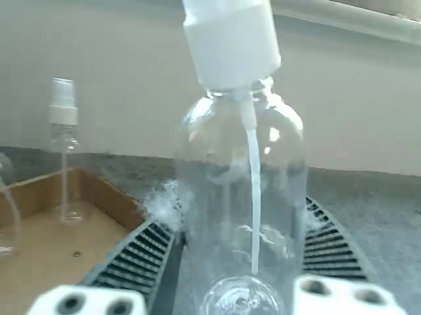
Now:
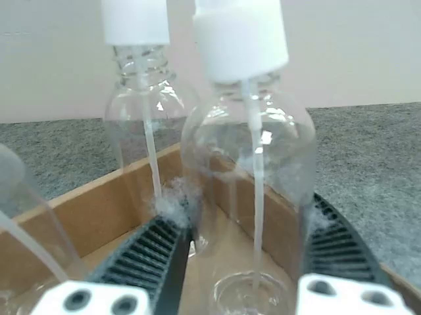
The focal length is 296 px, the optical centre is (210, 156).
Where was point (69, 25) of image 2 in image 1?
[19, 85]
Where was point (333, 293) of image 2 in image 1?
on the gripper
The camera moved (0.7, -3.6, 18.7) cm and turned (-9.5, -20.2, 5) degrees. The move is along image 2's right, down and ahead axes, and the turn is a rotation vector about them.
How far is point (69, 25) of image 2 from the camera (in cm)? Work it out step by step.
Same point in image 1: (19, 85)
Lens distortion: small
With the camera's turn undone = (19, 85) rotated by (9.5, 20.2, -5) degrees = (132, 56)
Disparity in x = 132 − 69 = 63 px
Pixels from centre = 132 − 210 = -78 px
Depth = (focal length × move right − pixels from centre × move ahead) / disparity = (296 × 0.7 − (-78) × 18.7) / 63 = (207.2 − (-1458.6)) / 63 = 1665.8 / 63 = 26.4 cm
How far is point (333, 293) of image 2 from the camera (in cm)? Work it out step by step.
Same point in image 1: it moves with the camera, so can't triangulate
Depth by eye ≈ 7.2 cm
